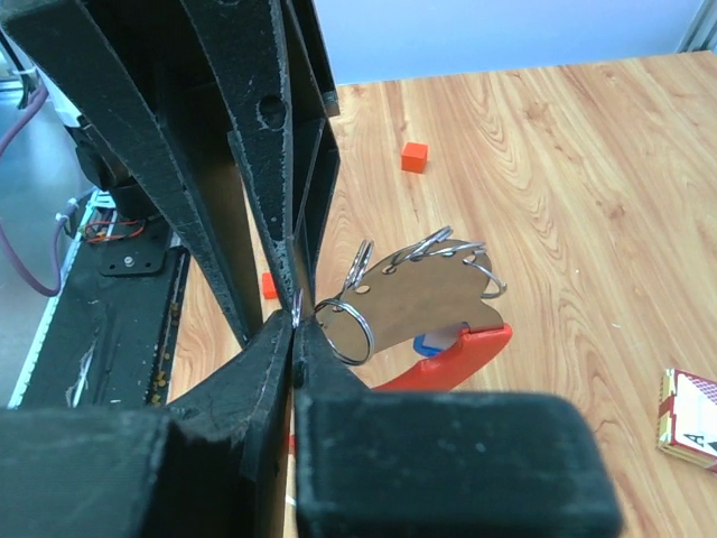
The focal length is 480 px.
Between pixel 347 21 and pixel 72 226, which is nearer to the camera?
pixel 72 226

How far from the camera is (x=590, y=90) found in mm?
677

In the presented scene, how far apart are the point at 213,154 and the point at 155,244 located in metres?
0.395

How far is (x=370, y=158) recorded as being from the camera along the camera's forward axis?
604mm

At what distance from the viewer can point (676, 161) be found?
588 mm

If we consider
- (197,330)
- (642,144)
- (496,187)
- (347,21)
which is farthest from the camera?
(347,21)

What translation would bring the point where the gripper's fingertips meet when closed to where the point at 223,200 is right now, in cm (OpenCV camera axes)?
(-2.6, -4.0, 1.0)

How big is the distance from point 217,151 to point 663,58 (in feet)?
2.549

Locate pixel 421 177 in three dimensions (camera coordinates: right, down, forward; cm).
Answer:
(7.4, -10.9, 58.1)

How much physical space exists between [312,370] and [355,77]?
75.0 cm

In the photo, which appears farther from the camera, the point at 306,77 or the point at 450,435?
the point at 306,77

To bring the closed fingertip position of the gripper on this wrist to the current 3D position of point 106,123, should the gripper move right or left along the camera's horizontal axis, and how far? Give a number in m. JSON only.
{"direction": "left", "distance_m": 0.047}

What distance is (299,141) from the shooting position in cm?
16.2

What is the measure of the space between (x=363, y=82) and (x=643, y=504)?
0.592 m

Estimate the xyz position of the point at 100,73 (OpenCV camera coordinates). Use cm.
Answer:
(-6.3, -4.8, 11.1)

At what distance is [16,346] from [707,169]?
770mm

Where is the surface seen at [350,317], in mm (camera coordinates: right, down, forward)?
(-3, 14, 143)

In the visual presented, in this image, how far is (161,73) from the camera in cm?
13.2

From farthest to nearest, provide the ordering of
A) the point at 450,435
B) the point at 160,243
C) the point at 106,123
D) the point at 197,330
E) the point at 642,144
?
the point at 642,144 > the point at 160,243 > the point at 197,330 > the point at 106,123 > the point at 450,435

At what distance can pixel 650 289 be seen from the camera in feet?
1.582

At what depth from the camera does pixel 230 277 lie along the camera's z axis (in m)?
0.150

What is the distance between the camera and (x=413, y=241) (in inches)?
20.59

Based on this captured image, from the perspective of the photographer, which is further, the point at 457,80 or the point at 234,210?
the point at 457,80

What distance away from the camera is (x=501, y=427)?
1.33 inches

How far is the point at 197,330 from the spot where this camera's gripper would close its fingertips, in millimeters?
343

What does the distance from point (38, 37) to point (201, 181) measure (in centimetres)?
5.4

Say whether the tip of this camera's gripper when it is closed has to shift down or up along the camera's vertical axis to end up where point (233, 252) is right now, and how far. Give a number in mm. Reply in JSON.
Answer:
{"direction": "up", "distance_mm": 23}
